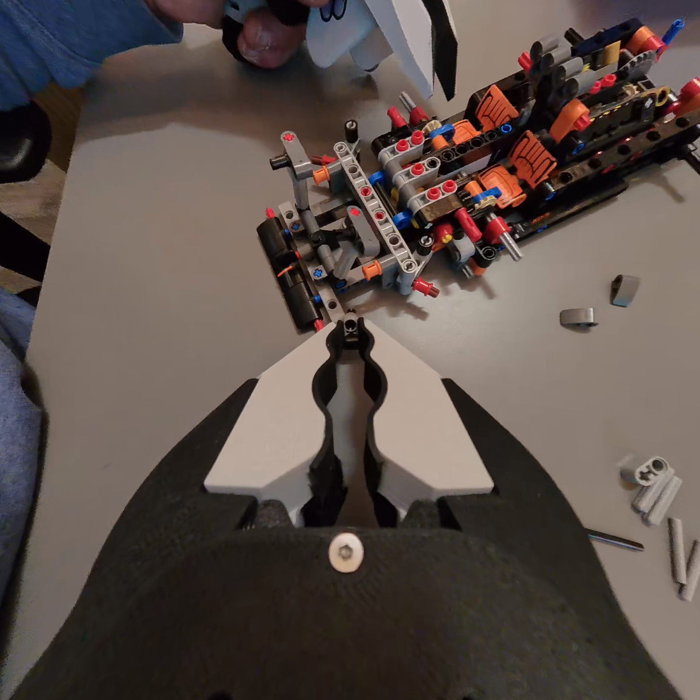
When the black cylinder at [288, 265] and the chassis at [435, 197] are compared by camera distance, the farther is the black cylinder.
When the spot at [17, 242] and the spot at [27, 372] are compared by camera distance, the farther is the spot at [17, 242].
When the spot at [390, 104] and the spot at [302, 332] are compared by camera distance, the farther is the spot at [390, 104].
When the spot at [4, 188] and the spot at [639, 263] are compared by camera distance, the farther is the spot at [4, 188].
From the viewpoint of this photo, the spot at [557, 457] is 13.8 cm away.
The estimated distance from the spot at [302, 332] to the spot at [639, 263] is 18.4 cm.
